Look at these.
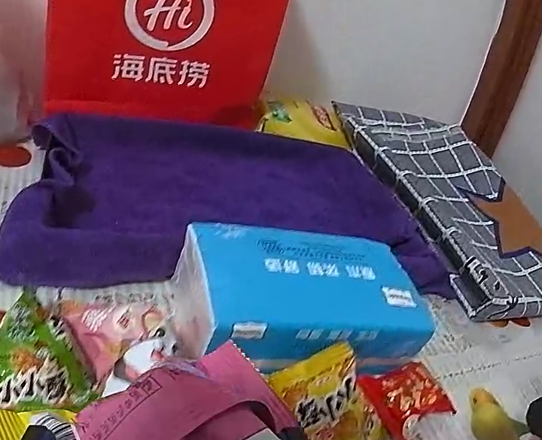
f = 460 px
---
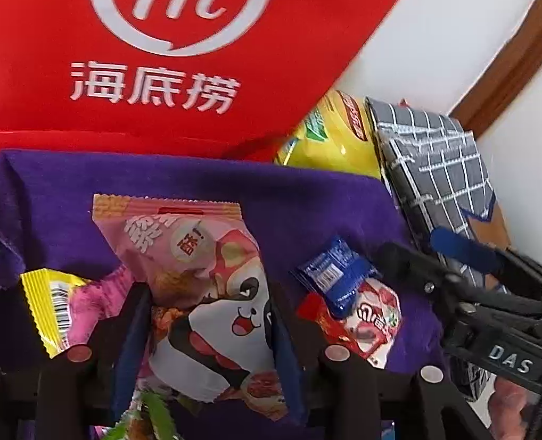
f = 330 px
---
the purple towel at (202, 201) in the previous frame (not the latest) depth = 16.3 inches.
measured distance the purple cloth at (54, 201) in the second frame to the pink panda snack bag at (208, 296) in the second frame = 5.6 inches.
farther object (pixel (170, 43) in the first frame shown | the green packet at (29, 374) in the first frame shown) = Pixel (170, 43) in the first frame shown.
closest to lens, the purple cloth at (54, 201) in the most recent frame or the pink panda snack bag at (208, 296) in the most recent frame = The pink panda snack bag.
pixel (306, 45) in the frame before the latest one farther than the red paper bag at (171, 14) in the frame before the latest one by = 8.1 inches.
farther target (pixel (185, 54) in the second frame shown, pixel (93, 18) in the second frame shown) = Pixel (185, 54) in the second frame shown.
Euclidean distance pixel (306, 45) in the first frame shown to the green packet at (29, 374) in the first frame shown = 22.1 inches.
